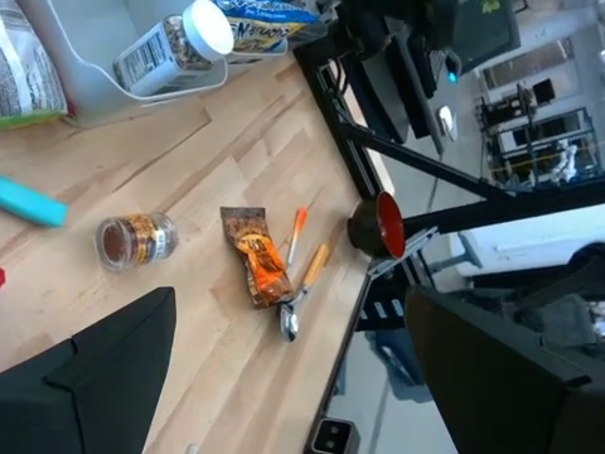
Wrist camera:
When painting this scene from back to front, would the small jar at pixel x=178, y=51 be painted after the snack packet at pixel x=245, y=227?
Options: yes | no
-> yes
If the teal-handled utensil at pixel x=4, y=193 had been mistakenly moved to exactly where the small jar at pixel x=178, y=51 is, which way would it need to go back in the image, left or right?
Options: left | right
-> left
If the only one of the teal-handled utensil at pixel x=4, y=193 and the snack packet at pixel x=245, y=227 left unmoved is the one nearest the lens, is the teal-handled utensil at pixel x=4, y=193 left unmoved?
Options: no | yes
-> yes
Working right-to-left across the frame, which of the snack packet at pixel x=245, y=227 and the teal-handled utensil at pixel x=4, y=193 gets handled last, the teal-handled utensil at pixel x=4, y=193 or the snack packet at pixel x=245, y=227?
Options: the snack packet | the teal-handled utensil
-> the teal-handled utensil
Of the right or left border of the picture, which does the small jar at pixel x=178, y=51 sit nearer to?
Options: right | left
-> left
